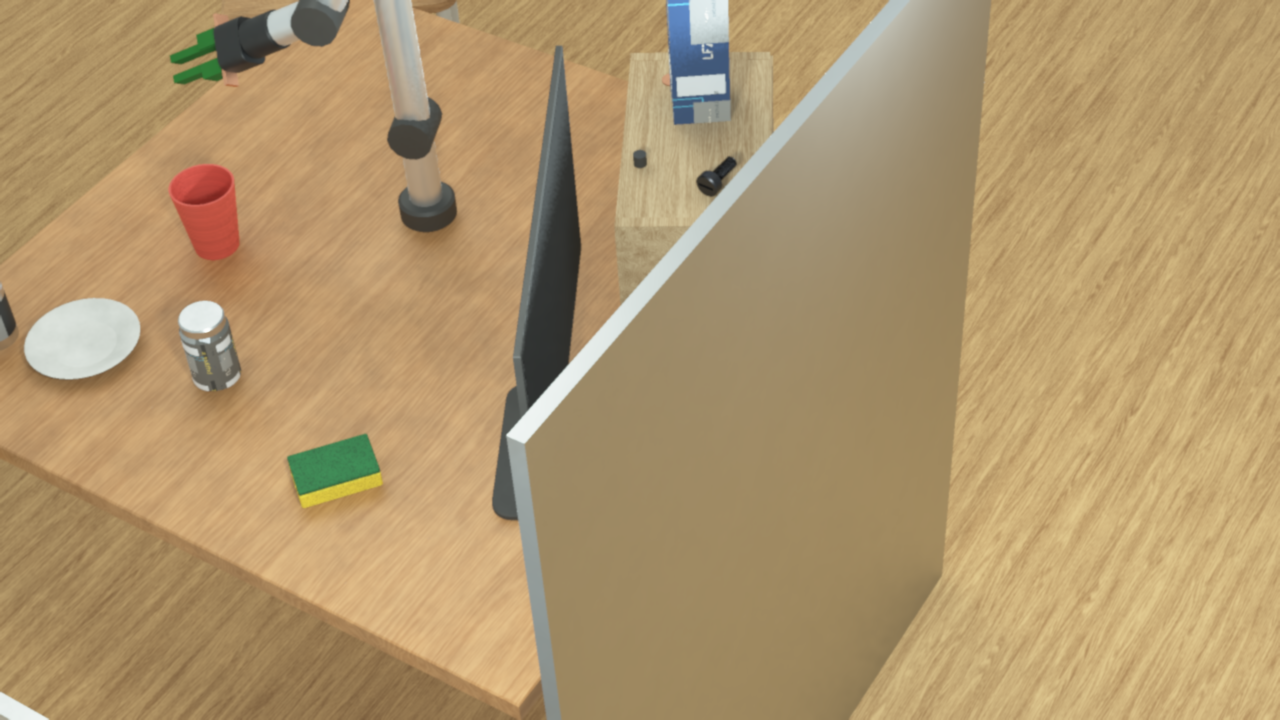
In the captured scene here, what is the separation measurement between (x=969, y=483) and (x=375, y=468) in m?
1.383

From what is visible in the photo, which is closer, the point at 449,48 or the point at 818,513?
the point at 818,513

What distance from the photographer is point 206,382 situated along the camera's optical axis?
101.65 inches

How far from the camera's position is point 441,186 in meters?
2.789

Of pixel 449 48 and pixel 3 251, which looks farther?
pixel 3 251

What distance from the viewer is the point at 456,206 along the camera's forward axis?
2.810 metres

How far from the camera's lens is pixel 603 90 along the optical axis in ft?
9.833

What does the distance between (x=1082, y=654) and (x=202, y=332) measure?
4.997 feet

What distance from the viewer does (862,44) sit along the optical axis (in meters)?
2.271

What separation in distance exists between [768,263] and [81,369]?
0.948 metres

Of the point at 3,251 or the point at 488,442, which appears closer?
the point at 488,442

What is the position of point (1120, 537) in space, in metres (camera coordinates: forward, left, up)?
(3.417, -0.800, -0.296)

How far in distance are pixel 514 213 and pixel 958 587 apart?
1.053 meters

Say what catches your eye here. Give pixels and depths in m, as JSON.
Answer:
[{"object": "jar", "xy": [209, 346], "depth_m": 2.538}, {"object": "sponge", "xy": [334, 470], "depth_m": 2.455}]

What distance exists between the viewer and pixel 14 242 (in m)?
4.090

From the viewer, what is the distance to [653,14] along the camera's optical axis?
452.4 cm

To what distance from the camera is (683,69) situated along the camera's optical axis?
2.495 meters

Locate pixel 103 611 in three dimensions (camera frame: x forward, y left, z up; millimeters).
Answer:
(3415, 893, -419)
